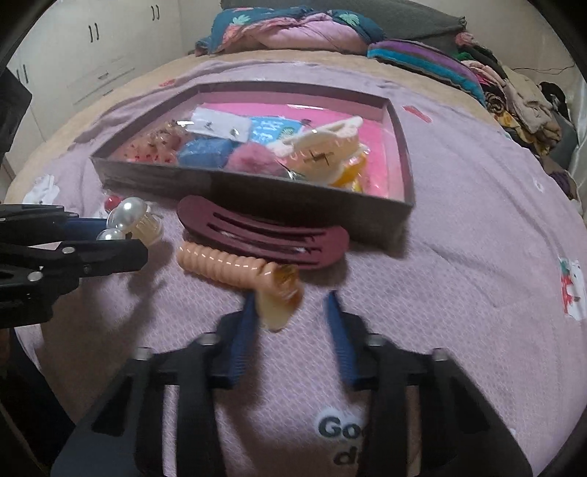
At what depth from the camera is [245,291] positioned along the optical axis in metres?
0.122

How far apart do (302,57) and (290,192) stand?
867 millimetres

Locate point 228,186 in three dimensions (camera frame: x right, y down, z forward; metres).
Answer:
(-0.039, -0.034, 0.132)

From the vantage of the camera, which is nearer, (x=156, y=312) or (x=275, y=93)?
(x=156, y=312)

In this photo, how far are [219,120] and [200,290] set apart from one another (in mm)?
174

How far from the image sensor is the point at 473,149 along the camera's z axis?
0.231 meters

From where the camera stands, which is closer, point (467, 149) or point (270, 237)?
point (270, 237)

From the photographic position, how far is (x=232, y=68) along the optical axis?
45.3 centimetres

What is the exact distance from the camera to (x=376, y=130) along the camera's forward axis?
0.799ft

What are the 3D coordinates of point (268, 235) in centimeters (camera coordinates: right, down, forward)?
(-1.4, -0.3, 13.0)

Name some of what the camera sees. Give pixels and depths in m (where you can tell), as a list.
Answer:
- maroon hair clip [264,235]: 0.130 m
- peach coil hair tie [223,262]
- tray [256,187]: 0.127 m

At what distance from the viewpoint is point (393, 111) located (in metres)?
0.214

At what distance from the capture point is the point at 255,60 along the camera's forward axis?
0.469m

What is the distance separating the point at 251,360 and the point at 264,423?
3.5cm

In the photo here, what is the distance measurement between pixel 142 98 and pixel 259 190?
0.443 metres

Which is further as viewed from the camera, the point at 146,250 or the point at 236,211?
the point at 236,211

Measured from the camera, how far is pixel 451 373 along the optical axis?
0.053 metres

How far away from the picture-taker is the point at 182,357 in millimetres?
67
